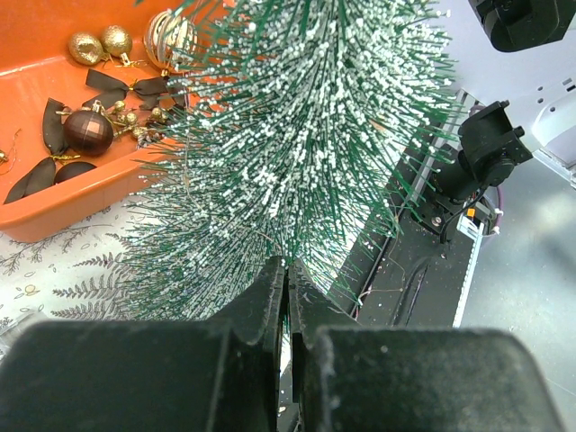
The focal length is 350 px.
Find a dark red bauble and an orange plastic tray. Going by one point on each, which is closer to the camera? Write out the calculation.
Dark red bauble: at (88, 134), depth ≈ 36.6 cm
Orange plastic tray: at (39, 71), depth ≈ 42.4 cm
Compare the depths: 36.6 < 42.4
Answer: dark red bauble
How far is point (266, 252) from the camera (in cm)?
15.6
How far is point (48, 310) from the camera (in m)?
0.31
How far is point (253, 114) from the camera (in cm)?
12.3
